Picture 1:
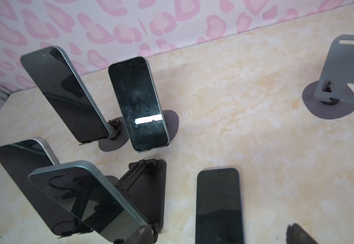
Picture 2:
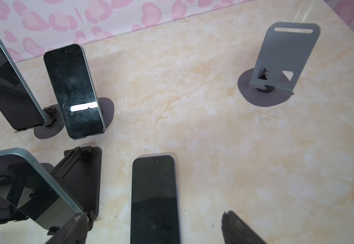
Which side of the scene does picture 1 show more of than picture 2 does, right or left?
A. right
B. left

B. left

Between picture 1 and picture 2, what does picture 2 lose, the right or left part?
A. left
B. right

A. left

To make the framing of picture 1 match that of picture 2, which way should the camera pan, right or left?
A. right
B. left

A. right

